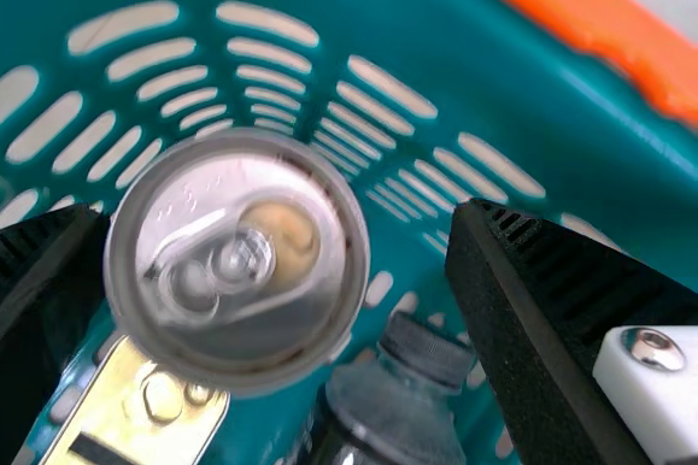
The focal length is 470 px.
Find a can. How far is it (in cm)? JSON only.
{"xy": [235, 264], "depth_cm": 9.5}
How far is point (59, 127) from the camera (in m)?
0.118
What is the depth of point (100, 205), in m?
0.164
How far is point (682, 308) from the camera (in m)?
0.076
